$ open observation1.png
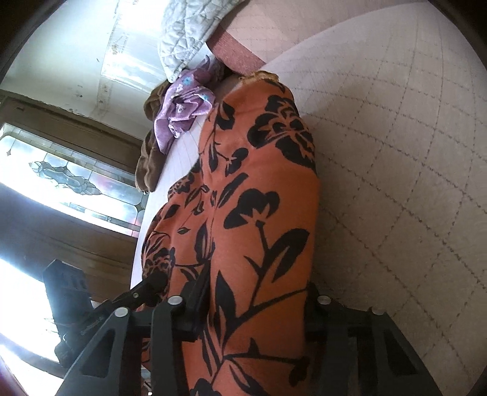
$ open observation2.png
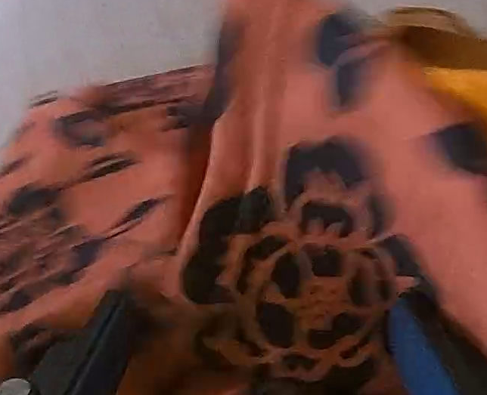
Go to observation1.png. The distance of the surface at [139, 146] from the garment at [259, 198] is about forty-seven inches.
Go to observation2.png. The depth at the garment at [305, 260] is five inches.
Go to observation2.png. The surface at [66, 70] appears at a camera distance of ten inches.
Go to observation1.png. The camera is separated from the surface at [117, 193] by thirty-four inches.
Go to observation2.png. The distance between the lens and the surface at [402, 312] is four inches.
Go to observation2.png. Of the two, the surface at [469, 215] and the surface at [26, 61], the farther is the surface at [26, 61].
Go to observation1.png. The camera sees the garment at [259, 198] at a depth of three inches.
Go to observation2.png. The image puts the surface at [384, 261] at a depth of five inches.
